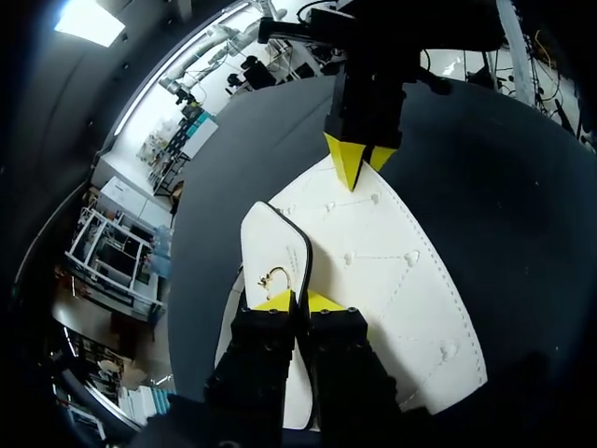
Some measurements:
<question>What's the straight distance from the spot at pixel (174,244) over to the spot at pixel (181,138) in centimetres?</question>
<answer>533.7</answer>
<question>How far into the scene is the spot at pixel (273,174), counting from the camera in centimetres?</question>
<answer>32.6</answer>
<question>Could you tell me how far apart the spot at pixel (273,174) and the spot at pixel (342,345) really are in centimetres?</question>
<answer>29.5</answer>
<question>Checking: how far is the spot at pixel (178,182) from my camera right now in centimetres?</question>
<answer>479.9</answer>
<question>How far does the camera sit from the spot at pixel (174,244) in centimetres?</question>
<answer>53.0</answer>
<question>distance the spot at pixel (178,182) and the spot at pixel (137,297)
Report lengths in centimetres.</question>
<answer>368.5</answer>
